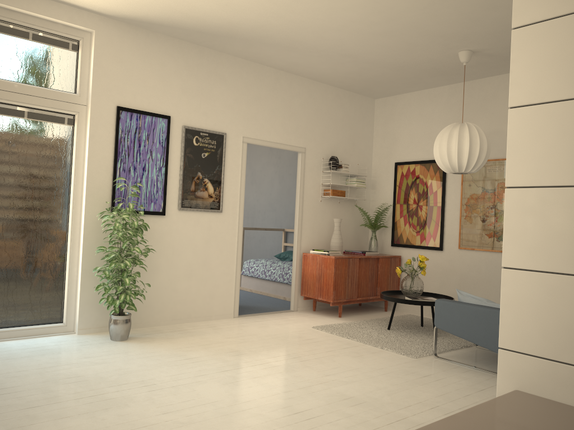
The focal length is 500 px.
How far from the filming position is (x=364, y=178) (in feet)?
21.9

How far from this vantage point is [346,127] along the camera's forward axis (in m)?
6.67

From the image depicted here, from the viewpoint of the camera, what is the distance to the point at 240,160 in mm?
5564

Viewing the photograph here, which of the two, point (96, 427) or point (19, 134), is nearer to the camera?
point (96, 427)

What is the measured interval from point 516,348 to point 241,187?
5073mm

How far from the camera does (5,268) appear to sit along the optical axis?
4169 mm

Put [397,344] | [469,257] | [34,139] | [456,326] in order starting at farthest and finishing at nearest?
[469,257] → [397,344] → [34,139] → [456,326]

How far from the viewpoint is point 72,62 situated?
14.7 ft

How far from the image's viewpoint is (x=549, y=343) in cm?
55

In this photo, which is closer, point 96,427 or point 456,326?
point 96,427

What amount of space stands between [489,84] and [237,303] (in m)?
3.84

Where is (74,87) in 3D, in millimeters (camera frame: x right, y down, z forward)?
(-1924, -1123, 4507)

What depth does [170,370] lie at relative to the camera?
11.6ft

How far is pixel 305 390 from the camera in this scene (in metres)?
3.28

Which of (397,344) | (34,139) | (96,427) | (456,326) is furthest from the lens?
(397,344)

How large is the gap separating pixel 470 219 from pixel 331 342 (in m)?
2.41

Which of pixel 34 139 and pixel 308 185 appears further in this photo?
pixel 308 185

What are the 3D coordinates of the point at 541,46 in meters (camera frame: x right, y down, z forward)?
(0.29, -0.19, 0.57)

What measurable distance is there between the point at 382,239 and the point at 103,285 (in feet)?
12.6

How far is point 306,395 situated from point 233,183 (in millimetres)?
2849

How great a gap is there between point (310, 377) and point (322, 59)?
3.43m

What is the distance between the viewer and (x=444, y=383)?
3.58 meters

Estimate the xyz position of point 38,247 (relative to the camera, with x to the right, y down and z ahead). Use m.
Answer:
(-2.16, 0.32, 4.33)
